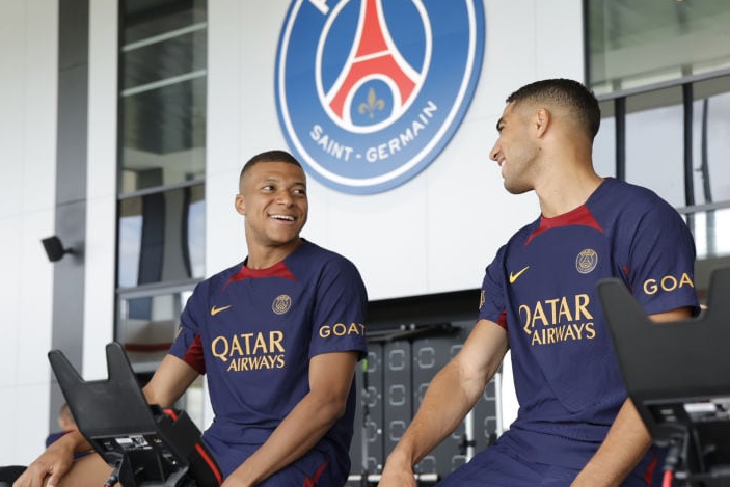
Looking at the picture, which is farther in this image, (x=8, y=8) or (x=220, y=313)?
(x=8, y=8)

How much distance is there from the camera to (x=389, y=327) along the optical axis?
796 centimetres

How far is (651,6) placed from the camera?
6846mm

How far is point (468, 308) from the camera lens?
7.55 m

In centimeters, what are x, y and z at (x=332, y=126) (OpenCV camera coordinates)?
(-21, -77, 800)

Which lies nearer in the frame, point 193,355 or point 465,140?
point 193,355

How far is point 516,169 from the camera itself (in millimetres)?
2420

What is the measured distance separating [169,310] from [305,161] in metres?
1.72

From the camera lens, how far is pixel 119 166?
9.47m

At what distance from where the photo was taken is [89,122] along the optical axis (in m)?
9.72

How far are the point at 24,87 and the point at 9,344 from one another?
2.15 meters

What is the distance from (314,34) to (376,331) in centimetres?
204

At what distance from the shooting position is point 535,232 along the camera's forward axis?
2.39 meters

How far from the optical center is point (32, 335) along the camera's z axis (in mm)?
9794

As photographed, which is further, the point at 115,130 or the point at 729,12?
the point at 115,130

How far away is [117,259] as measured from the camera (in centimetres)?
941

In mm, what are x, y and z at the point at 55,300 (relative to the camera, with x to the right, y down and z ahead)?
(-2441, 452, 9737)

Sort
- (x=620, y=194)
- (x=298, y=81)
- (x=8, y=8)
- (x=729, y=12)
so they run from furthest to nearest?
(x=8, y=8), (x=298, y=81), (x=729, y=12), (x=620, y=194)

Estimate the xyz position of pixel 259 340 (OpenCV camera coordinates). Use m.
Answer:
(-0.25, 0.23, 2.90)

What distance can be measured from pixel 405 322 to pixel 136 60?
329 centimetres

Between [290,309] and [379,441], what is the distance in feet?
16.8

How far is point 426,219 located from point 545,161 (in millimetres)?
5165

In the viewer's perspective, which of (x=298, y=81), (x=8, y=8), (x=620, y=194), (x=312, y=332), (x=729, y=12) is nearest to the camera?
(x=620, y=194)
